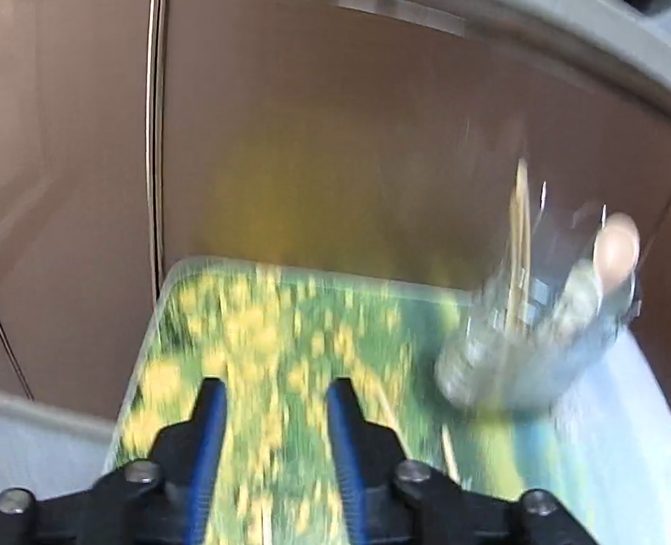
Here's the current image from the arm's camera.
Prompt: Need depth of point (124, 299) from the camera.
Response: 45.1cm

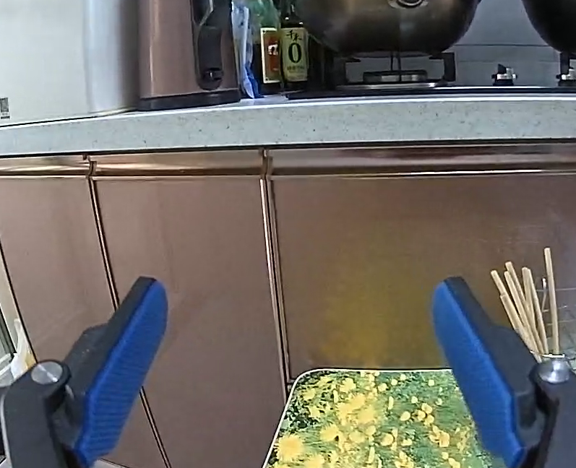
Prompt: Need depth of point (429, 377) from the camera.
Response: 54.4cm

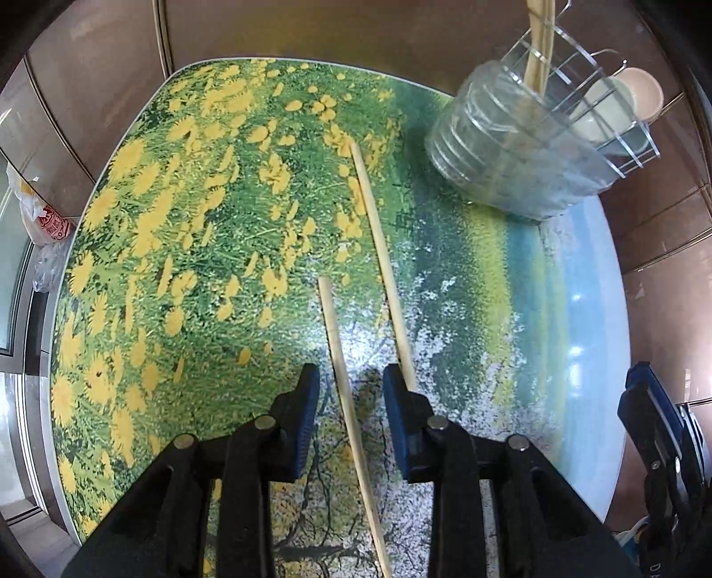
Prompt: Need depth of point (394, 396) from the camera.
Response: 9.6cm

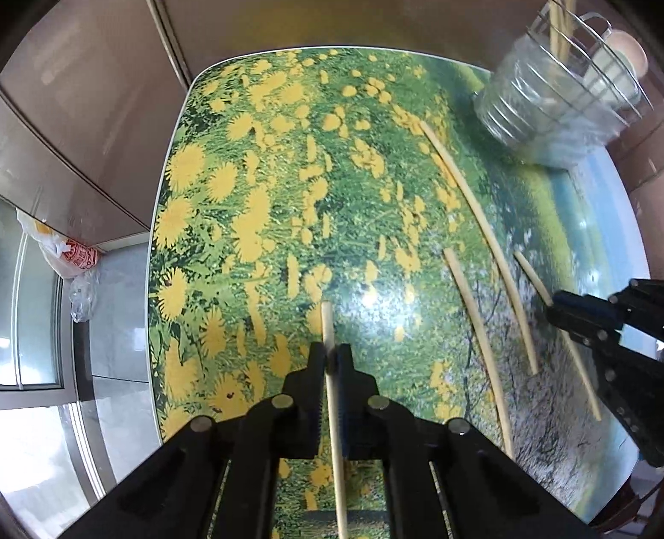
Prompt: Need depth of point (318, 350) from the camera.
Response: 11.0cm

